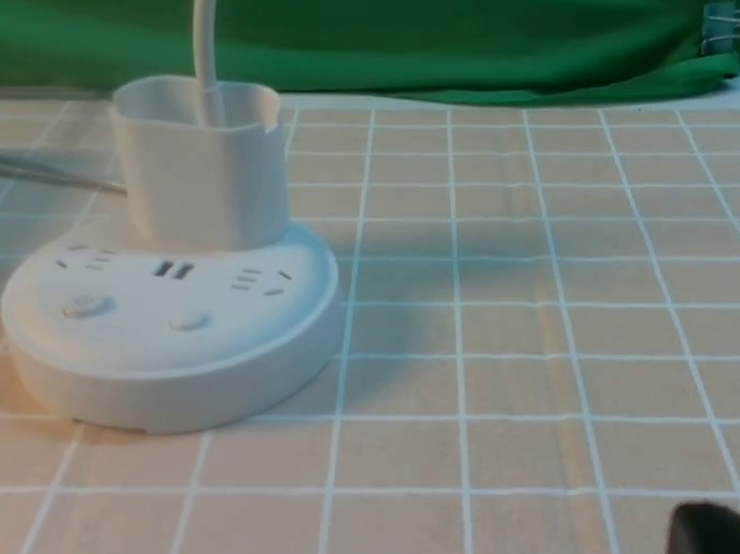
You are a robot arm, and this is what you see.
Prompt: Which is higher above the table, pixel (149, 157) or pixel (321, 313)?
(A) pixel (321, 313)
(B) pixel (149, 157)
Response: B

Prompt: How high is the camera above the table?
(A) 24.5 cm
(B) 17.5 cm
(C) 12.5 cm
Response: A

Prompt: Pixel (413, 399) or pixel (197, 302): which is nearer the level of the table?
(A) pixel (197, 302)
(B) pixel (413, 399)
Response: B

